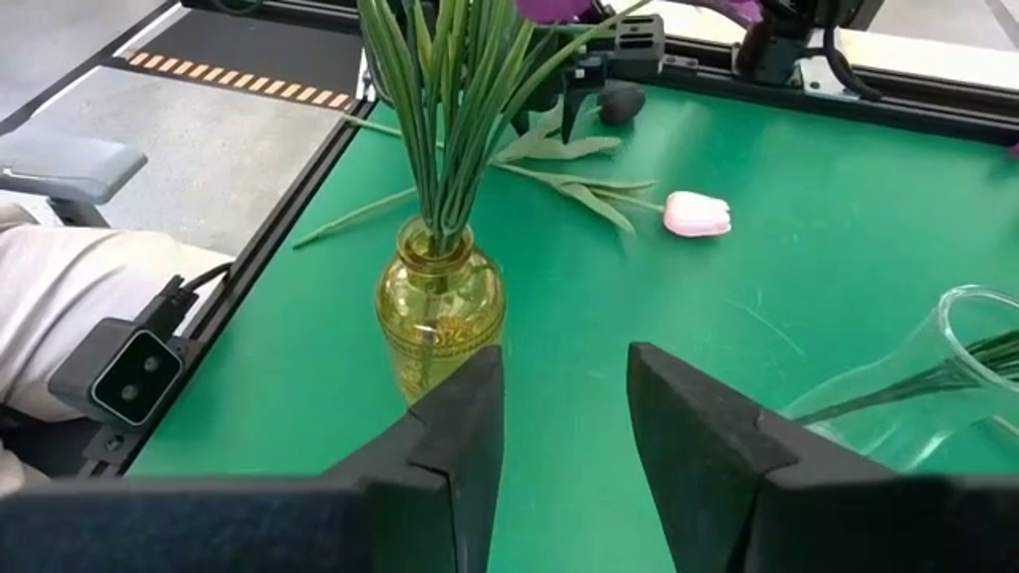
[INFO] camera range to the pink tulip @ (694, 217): 41 cm
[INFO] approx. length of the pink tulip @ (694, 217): 5 cm
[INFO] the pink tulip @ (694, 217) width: 3 cm
